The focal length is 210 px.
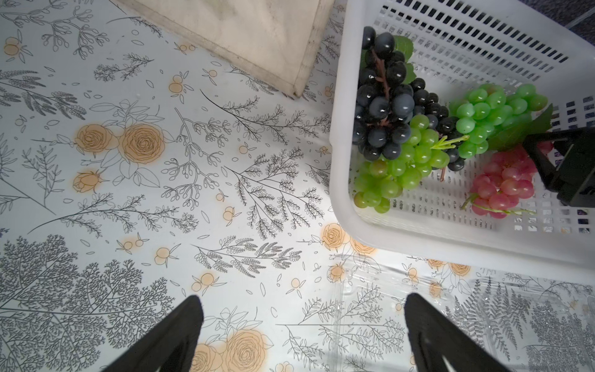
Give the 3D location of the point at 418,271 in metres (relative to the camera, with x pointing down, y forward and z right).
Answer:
(0.104, 0.266, 0.150)

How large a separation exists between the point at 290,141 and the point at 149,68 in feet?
0.540

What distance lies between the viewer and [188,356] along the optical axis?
85 mm

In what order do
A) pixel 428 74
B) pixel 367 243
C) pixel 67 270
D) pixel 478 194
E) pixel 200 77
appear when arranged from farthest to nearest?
1. pixel 428 74
2. pixel 478 194
3. pixel 200 77
4. pixel 67 270
5. pixel 367 243

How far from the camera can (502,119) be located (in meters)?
0.251

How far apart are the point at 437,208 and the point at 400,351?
170 mm

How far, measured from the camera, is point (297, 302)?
0.223 m

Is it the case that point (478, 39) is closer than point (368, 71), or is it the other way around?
point (368, 71)

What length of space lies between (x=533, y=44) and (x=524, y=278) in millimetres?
299

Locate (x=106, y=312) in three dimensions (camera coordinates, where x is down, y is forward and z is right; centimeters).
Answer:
(10.4, 18.2, -16.9)

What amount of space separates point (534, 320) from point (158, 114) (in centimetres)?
55.4

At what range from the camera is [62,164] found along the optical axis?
190 mm

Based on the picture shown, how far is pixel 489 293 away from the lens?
0.949 feet

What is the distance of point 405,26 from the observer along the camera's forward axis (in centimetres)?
24.4

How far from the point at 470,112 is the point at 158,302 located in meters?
0.383

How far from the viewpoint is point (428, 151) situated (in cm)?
21.8

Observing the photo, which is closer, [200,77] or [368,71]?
[368,71]

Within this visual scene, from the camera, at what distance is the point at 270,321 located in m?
0.214

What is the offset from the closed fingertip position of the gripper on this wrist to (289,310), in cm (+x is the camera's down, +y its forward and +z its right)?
(7.3, 12.5, -1.1)

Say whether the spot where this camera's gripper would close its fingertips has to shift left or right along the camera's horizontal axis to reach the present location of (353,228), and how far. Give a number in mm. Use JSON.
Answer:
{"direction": "right", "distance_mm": 35}

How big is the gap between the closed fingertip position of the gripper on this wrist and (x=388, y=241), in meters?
0.079

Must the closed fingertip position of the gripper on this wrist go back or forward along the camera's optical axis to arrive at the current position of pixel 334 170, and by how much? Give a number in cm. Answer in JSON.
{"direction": "forward", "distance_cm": 5.0}

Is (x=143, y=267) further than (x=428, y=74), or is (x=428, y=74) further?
(x=428, y=74)

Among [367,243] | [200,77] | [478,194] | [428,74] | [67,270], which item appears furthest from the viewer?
[428,74]

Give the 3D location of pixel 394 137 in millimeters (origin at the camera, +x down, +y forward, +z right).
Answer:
(-40, 191, 85)

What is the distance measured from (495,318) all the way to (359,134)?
31.7 centimetres

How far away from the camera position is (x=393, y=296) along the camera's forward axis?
252 millimetres
